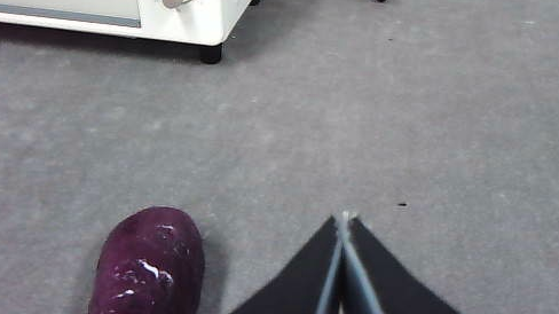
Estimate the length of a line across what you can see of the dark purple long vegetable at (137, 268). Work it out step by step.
Real size: about 4.3 cm
Edge pixels: (97, 268), (203, 268)
Apparent size = 203 - 97 = 106 px
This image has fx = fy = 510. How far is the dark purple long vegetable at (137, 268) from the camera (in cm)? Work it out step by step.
Depth = focal length * real size / apparent size = 510 * 4.3 / 106 = 20.7 cm
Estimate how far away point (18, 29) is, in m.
0.46
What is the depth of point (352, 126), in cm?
38.2
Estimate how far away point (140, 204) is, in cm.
29.6
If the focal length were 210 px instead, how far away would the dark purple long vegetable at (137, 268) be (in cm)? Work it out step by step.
Depth = focal length * real size / apparent size = 210 * 4.3 / 106 = 8.5 cm
